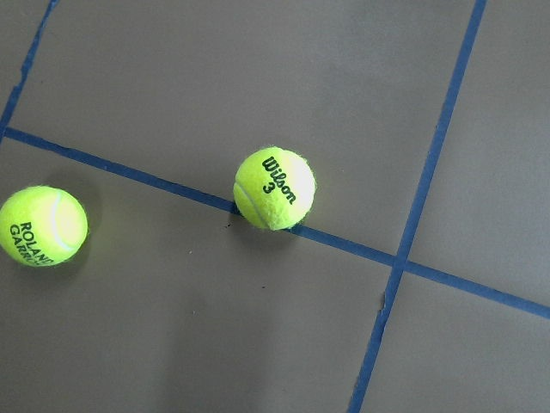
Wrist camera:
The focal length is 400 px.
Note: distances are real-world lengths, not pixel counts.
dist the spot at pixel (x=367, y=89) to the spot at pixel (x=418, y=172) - 9.1 centimetres
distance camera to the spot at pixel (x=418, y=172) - 36.6 centimetres
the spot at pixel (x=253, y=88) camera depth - 38.2 centimetres
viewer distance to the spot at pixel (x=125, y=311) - 36.5 centimetres
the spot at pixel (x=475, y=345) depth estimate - 34.9 centimetres
